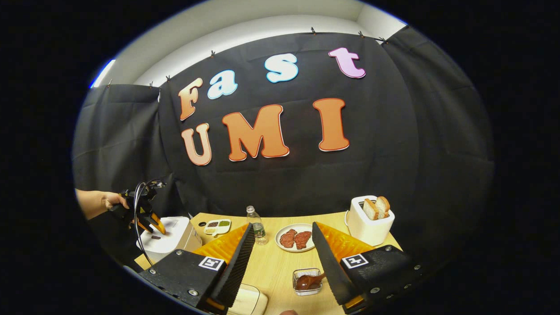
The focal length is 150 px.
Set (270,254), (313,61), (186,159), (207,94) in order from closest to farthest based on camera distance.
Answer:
(270,254) < (313,61) < (207,94) < (186,159)

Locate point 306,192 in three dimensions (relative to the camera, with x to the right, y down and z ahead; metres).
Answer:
(0.148, 0.225, 0.771)

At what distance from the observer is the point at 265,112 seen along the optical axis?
0.726 metres

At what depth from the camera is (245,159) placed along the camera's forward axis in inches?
32.00

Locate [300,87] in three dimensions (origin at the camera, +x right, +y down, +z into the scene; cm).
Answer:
(10.7, -42.1, 66.9)

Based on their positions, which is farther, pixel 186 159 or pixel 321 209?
pixel 186 159

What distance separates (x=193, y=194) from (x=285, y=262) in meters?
0.955

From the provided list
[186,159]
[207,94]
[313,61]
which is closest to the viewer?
[313,61]

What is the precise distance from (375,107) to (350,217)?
25.52 inches

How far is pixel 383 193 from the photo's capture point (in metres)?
0.668

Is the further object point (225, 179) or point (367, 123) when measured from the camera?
point (225, 179)

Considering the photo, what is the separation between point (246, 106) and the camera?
745 mm

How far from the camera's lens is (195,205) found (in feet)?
3.374

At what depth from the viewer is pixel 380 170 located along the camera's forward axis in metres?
0.656

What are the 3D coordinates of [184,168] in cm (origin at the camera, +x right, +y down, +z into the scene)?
(-75.7, 9.7, 95.8)

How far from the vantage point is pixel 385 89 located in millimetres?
568

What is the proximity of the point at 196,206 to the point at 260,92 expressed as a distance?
3.715 feet

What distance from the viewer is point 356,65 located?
1.895 ft

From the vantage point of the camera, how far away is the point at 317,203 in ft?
2.522

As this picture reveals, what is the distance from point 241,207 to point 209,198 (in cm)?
28.6

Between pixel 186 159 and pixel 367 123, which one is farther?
pixel 186 159

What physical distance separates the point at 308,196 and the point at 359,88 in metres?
0.752

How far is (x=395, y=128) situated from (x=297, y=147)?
23.30 inches
